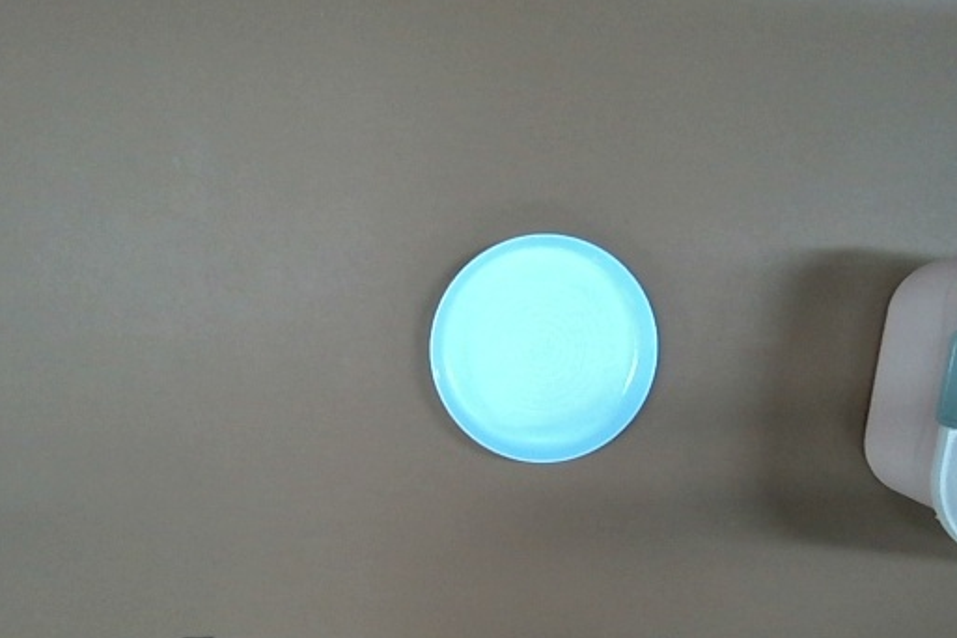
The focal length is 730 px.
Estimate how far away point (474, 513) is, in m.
0.622
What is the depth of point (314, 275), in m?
0.595
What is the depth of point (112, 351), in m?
0.597
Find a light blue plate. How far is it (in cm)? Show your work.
Location: (541, 344)
Edges: (429, 348), (657, 348)
Size in the image = 657 - 429 = 228 px
Actual size ≈ 18.7 cm
Depth = focal length * actual size / size in the image = 730 * 18.7 / 228 = 59.9 cm
